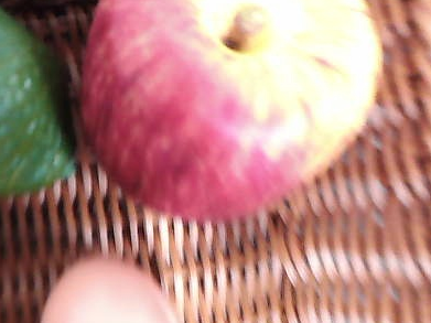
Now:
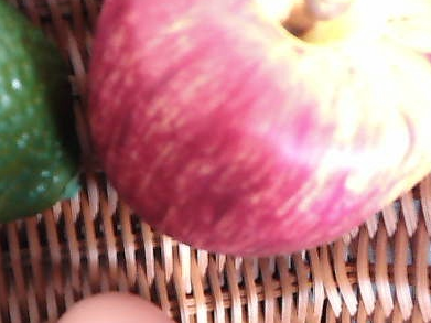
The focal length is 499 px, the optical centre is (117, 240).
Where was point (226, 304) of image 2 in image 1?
[199, 273]
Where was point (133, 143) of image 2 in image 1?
[114, 127]
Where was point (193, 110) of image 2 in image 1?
[154, 100]
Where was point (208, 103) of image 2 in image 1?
[164, 95]
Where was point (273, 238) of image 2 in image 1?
[220, 200]
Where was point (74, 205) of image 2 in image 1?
[71, 187]
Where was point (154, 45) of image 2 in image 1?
[126, 54]
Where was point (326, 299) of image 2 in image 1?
[283, 270]
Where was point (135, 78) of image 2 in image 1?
[113, 78]
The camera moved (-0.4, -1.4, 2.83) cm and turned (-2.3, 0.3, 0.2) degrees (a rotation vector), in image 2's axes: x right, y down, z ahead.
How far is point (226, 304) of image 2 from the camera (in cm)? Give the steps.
Match in image 1: (199, 273)
Lens distortion: small
Without the rotation = (199, 273) rotated by (2.3, -0.3, -0.2) degrees = (196, 253)
Parallax in y = 253 - 304 = -51 px
Pixels from centre = 253 - 240 = 13 px
Depth = (focal length * move down - pixels from centre * move ahead) / parallax = (499 * (-1.4) - 13 * 2.83) / (-51) = (-698.6 - 36.79) / (-51) = -735.39 / (-51) = 14.4 cm
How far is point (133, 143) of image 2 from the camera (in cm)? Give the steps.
Match in image 1: (114, 127)
Lens distortion: small
Without the rotation = (114, 127) rotated by (2.3, -0.3, -0.2) degrees = (111, 106)
Parallax in y = 106 - 143 = -37 px
Pixels from centre = 106 - 240 = -134 px
Depth = (focal length * move down - pixels from centre * move ahead) / parallax = (499 * (-1.4) - (-134) * 2.83) / (-37) = (-698.6 - (-379.22)) / (-37) = -319.38 / (-37) = 8.6 cm
